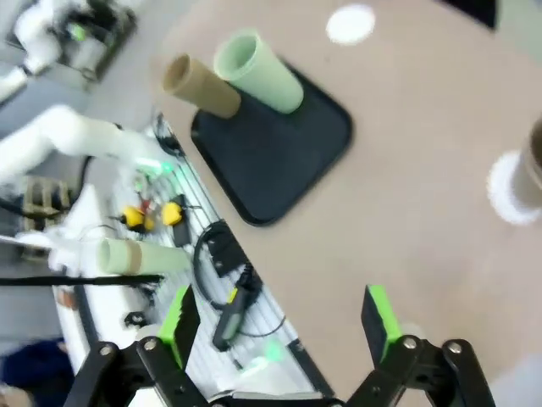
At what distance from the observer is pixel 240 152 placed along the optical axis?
0.596 meters

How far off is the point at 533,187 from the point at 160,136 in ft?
3.179

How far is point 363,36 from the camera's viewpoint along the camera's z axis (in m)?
0.484

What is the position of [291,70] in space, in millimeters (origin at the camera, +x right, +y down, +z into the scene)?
(38, -278, 550)

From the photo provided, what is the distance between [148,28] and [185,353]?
3744 mm

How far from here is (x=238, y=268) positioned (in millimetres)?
731

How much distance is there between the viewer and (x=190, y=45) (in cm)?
76.2

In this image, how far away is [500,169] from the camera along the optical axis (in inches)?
13.68

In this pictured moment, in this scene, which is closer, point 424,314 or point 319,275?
point 424,314

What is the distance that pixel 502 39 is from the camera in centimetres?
34.4

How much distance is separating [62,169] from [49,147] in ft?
11.266

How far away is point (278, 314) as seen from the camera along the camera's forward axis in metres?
0.666

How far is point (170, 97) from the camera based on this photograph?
76.3 centimetres

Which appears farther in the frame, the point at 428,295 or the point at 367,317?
the point at 428,295

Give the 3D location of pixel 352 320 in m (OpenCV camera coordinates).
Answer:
(0.123, 0.161, 0.437)

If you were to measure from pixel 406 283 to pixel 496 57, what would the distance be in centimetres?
39.6

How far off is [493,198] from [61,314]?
1.643 metres

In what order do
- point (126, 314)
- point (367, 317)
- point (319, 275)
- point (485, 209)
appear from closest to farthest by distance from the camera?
point (367, 317) → point (485, 209) → point (319, 275) → point (126, 314)

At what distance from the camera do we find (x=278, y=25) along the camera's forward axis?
23.50 inches

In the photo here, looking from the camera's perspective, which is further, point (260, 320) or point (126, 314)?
point (126, 314)

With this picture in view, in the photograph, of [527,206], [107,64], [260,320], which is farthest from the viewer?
[107,64]

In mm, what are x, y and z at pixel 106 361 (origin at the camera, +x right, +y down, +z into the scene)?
(-55, 49, 83)

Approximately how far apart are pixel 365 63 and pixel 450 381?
52.4 cm
